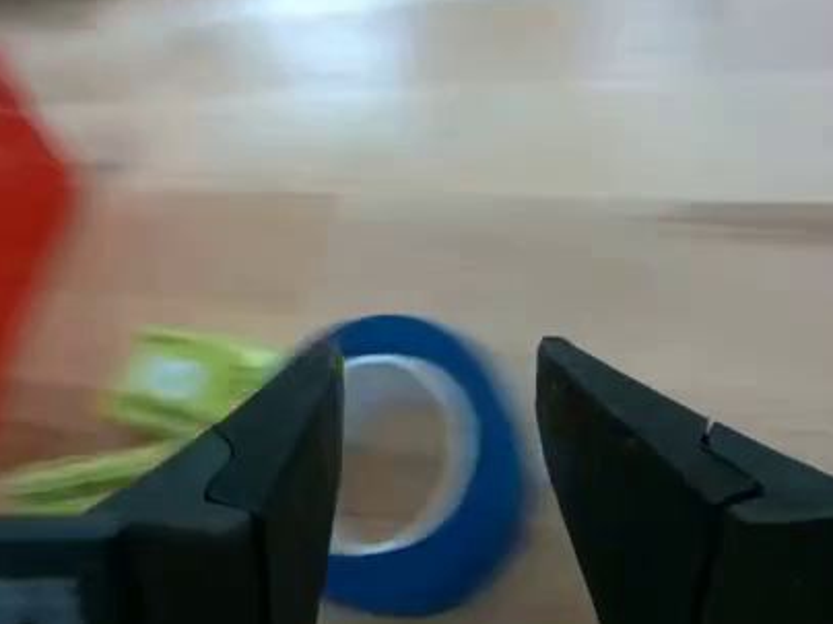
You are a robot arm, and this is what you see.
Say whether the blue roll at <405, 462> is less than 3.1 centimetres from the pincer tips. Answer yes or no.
no
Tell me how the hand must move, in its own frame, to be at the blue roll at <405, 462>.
left by 0.7 centimetres, then down by 4.6 centimetres, then forward by 3.8 centimetres
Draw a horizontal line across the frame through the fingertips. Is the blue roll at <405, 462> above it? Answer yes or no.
no
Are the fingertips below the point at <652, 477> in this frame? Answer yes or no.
no
